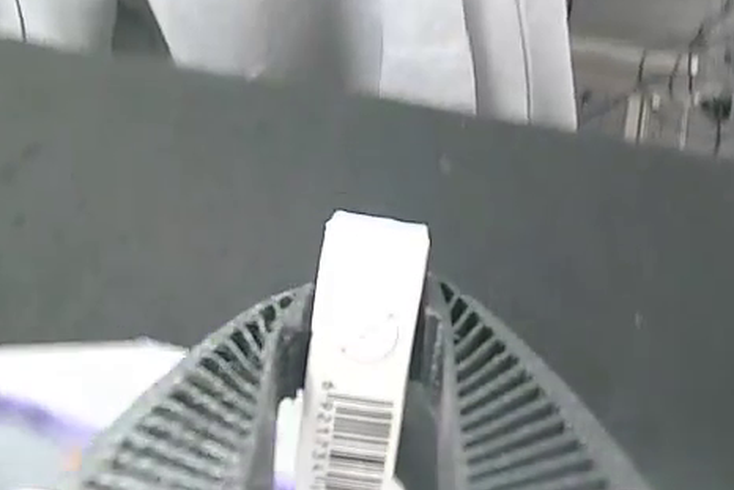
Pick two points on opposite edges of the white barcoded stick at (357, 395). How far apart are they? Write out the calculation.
Physical size ≈ 1.8 cm
Endpoints: (305, 388), (403, 403)
Size in the image = sqrt((403 - 305)^2 + (403 - 388)^2) = 99 px
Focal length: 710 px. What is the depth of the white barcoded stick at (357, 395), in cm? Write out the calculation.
Depth = focal length * physical size / size in the image = 710 * 1.8 / 99 = 12.9 cm
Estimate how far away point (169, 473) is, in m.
0.086
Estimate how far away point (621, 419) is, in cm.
32.6
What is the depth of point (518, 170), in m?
0.397
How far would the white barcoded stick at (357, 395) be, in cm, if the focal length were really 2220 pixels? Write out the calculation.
Depth = focal length * physical size / size in the image = 2220 * 1.8 / 99 = 40.4 cm
